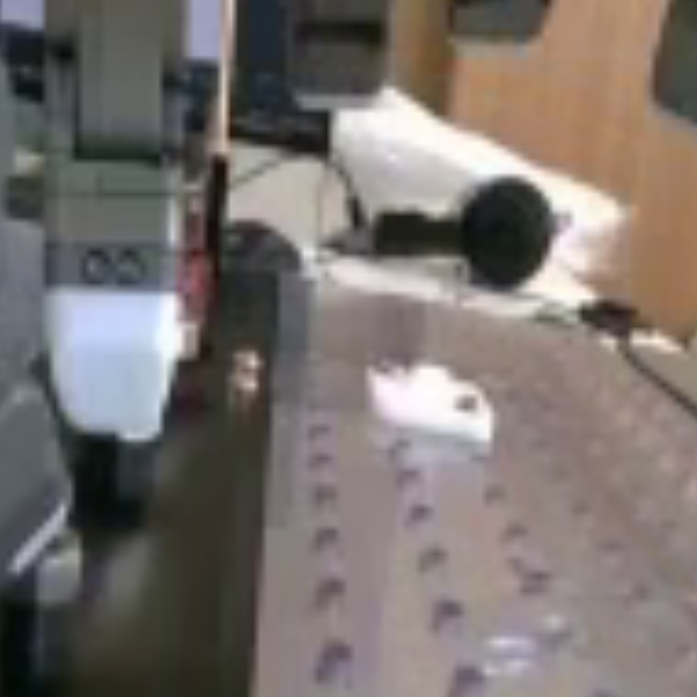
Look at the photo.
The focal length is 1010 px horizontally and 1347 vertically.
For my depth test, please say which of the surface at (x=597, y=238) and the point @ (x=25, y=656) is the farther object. The surface at (x=597, y=238).
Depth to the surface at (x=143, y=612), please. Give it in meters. 0.166 metres.
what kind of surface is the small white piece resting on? a flat grayish tabletop
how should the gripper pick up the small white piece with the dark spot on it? gently, by its sides
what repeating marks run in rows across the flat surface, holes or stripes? holes
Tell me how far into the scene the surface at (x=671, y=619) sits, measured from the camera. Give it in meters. 0.229 metres.
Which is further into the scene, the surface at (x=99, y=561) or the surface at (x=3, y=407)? The surface at (x=99, y=561).
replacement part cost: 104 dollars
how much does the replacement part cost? the replacement part costs 104 dollars.
